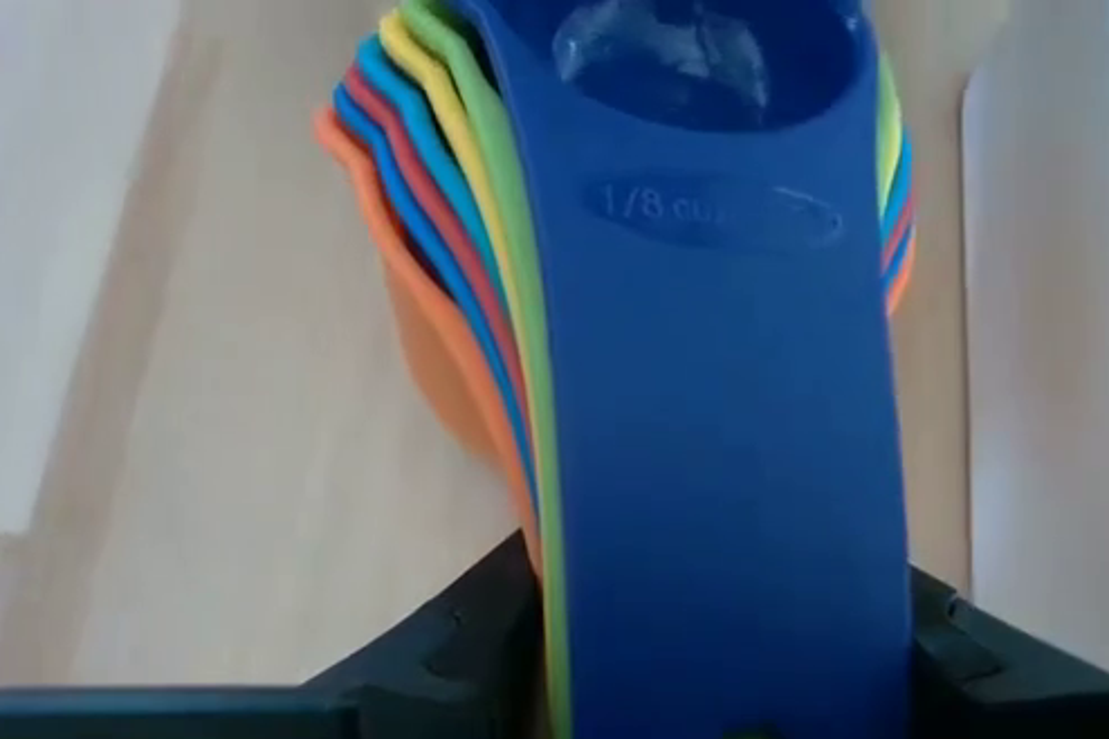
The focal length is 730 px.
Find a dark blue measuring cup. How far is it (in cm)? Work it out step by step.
Location: (692, 104)
Endpoints: (554, 410), (893, 390)
Span in pixels = sqrt((893 - 554)^2 + (410 - 390)^2) = 340 px
Physical span ≈ 3.2 cm
Distance = focal length * physical span / span in pixels = 730 * 3.2 / 340 = 6.9 cm
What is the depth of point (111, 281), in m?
0.169
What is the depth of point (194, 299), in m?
0.169
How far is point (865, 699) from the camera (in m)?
0.066
